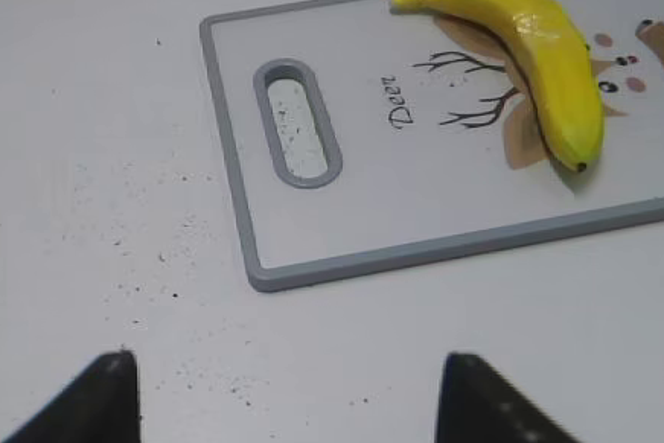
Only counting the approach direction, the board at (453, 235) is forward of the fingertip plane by 27.2 centimetres.
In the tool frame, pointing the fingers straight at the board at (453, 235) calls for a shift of 9.2 centimetres to the right and 8.0 centimetres down.
